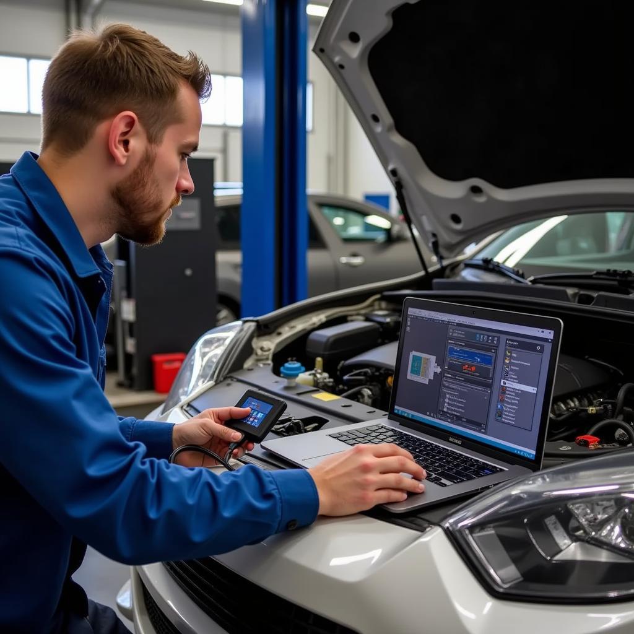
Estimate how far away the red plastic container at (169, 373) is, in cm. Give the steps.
Edge pixels: (166, 353), (166, 394)
True span ~ 27.4 cm
Span in pixels = 394 - 353 = 41 px
Focal length ~ 710 px
Depth = focal length * true span / span in pixels = 710 * 27.4 / 41 = 474.5 cm
